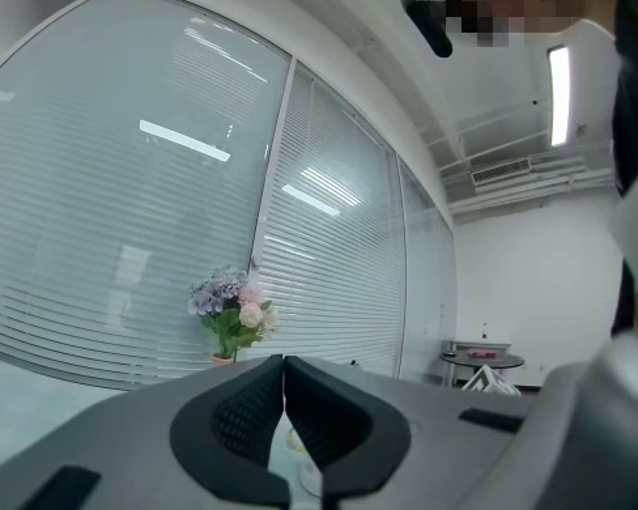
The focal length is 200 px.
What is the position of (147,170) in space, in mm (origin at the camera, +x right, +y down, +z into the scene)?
(-435, -227, 370)

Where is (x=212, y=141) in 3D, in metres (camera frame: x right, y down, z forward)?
(-0.322, -0.362, 0.512)

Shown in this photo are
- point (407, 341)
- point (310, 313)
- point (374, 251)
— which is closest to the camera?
point (310, 313)

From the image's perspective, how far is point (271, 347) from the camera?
57.6cm

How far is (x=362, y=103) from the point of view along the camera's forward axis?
1336 millimetres

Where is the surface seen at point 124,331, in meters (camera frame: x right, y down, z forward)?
(-0.434, 0.178, 0.299)

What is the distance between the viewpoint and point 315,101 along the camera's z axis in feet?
3.122

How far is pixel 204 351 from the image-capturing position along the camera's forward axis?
427 mm

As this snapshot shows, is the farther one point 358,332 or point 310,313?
point 358,332

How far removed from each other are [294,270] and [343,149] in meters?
0.762

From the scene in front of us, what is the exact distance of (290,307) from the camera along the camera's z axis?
649 mm

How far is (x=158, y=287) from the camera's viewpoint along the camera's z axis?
373 mm

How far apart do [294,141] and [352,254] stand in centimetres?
56.5

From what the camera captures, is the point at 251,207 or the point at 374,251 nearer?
the point at 251,207

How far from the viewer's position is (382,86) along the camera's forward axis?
1903 millimetres

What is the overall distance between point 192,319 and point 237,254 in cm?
21.9

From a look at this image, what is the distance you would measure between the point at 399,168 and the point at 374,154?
0.398m

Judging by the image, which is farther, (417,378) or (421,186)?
(421,186)

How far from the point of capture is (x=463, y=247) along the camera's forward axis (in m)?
2.966

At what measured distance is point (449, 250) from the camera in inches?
102.98

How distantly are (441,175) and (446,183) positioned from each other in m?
0.241

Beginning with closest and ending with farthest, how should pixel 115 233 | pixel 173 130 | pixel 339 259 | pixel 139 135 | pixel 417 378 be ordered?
pixel 115 233 < pixel 139 135 < pixel 173 130 < pixel 339 259 < pixel 417 378

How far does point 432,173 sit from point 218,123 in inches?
112.61
